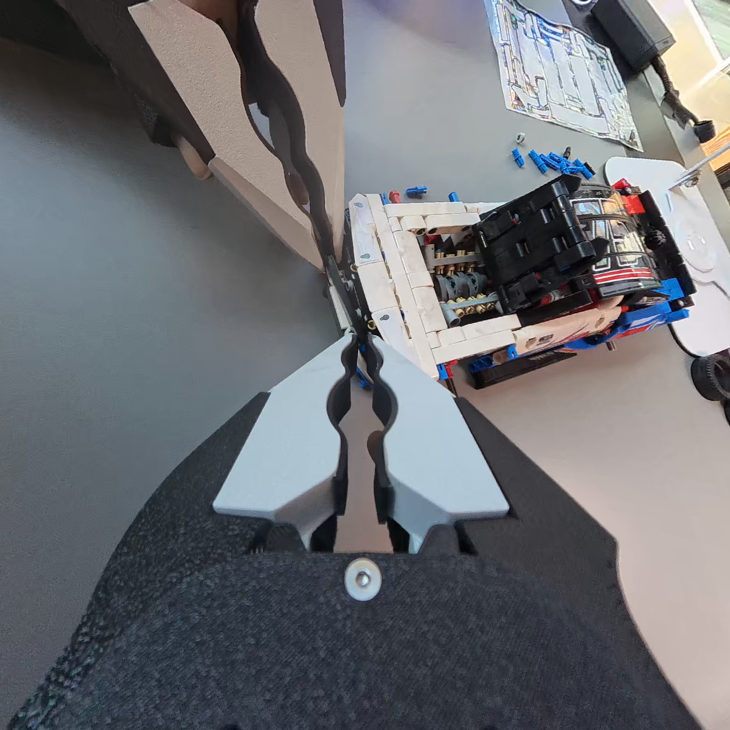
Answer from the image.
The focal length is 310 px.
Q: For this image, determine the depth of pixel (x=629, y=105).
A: 37.9 cm
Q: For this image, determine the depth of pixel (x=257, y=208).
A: 13.2 cm
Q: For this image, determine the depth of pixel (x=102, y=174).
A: 16.7 cm
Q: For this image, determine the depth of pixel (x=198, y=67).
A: 10.5 cm
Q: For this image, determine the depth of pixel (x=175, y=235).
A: 17.2 cm
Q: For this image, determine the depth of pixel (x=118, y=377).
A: 14.8 cm
